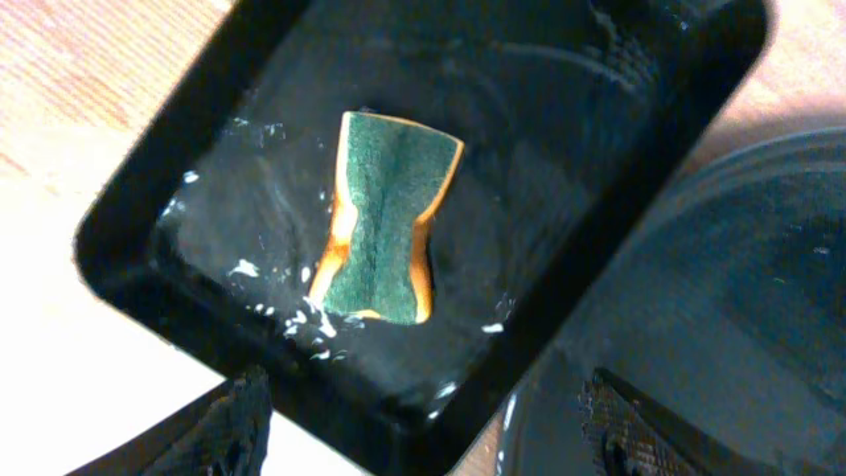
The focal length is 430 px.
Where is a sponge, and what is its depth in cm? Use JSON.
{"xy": [398, 156], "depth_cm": 19.6}
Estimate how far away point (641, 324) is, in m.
0.232
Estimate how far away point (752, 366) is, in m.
0.239
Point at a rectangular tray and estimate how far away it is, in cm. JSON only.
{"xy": [576, 87], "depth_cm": 22.0}
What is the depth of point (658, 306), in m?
0.232
